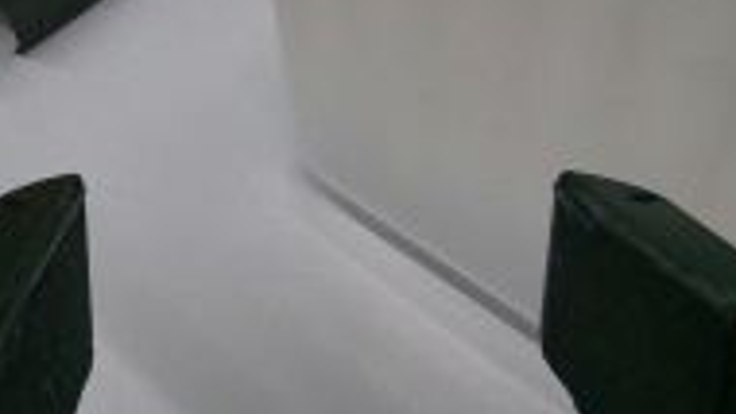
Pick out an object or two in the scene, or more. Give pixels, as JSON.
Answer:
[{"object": "clear plastic bin", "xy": [664, 40]}]

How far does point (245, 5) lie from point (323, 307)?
0.350ft

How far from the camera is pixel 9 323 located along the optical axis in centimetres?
6.5

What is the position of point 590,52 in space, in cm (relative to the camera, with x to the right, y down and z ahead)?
(2.8, -2.0, 11.4)

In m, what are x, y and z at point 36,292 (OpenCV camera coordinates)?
(-0.029, 0.008, 0.071)

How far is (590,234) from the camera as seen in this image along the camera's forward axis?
0.301ft

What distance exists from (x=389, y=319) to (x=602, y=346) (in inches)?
3.10

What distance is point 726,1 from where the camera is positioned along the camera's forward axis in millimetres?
99

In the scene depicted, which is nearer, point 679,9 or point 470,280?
point 679,9

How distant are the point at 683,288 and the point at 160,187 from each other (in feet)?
0.44

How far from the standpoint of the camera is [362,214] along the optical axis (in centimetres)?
18.5

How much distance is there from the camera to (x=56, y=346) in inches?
3.08

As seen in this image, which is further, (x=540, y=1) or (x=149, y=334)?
(x=149, y=334)

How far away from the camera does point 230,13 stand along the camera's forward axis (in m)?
0.23

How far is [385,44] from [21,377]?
0.295ft

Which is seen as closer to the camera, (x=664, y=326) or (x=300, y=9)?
(x=664, y=326)

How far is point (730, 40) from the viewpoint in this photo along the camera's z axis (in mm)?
101

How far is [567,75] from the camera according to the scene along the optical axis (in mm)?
119
